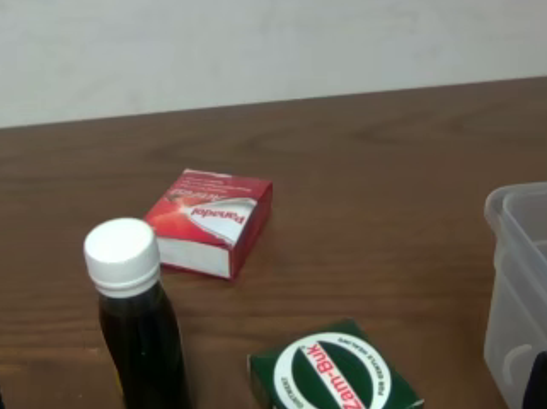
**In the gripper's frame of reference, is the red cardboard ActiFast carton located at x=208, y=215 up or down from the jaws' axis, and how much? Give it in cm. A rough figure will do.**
11cm down.

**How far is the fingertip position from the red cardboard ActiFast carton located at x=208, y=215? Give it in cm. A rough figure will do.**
~28cm.

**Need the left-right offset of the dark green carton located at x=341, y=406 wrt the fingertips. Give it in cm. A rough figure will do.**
4cm to the right.

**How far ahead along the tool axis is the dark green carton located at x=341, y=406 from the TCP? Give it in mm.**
~111mm.

